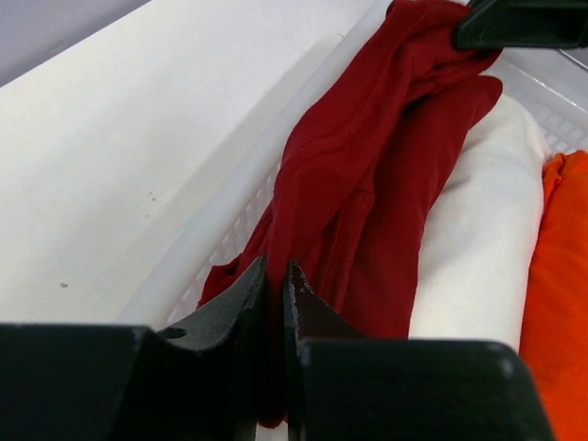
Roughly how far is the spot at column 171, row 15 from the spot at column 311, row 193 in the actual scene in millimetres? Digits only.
303

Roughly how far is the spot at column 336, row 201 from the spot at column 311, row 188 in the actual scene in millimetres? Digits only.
15

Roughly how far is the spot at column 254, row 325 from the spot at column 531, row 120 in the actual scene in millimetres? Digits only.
273

